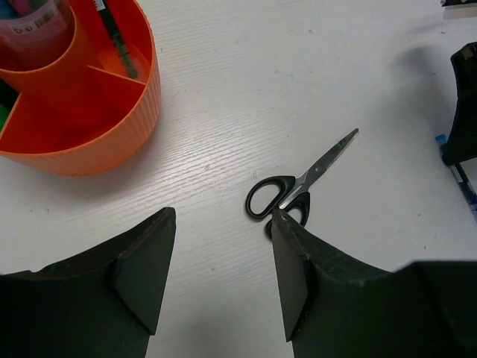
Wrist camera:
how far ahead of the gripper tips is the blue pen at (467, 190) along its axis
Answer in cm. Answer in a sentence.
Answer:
The gripper's remaining advance to be level with the blue pen at (467, 190) is 12 cm.
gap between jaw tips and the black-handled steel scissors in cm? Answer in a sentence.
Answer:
The straight-line distance between the gripper tips and the black-handled steel scissors is 16 cm.
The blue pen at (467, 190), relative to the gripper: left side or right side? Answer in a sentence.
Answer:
The blue pen at (467, 190) is positioned to the gripper's right.
